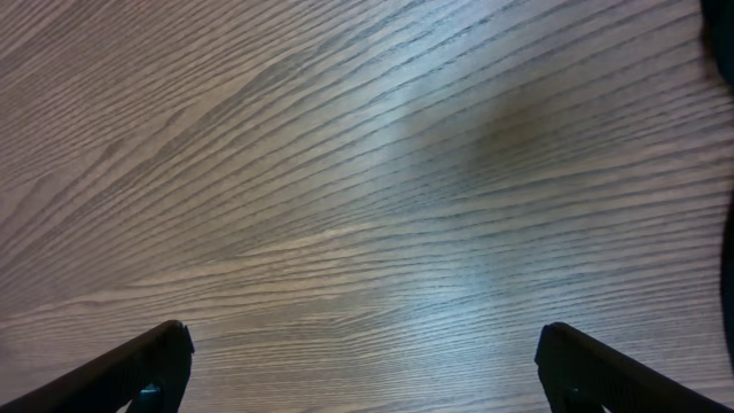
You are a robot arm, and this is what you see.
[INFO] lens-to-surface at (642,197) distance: 21.1 centimetres
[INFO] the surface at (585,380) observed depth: 7.6 centimetres
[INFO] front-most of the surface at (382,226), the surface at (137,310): The surface at (382,226)
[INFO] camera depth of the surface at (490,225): 24.0 centimetres
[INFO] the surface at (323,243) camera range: 27.9 centimetres
